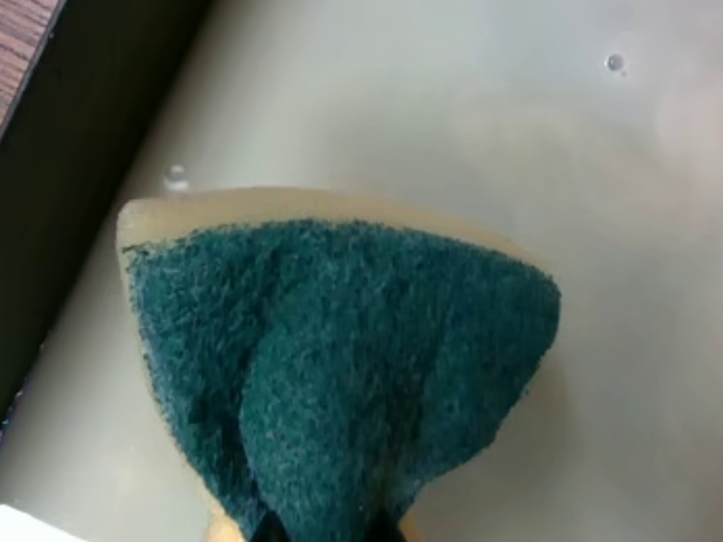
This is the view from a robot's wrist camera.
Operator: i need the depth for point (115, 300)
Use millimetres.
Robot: 142 mm from the camera.
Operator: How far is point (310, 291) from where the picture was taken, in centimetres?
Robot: Looks like 9.0 cm.
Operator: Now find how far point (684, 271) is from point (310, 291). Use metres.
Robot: That's roughly 0.090 m.
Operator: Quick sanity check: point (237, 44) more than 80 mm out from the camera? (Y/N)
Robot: Y
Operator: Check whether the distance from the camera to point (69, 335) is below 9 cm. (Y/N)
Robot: N
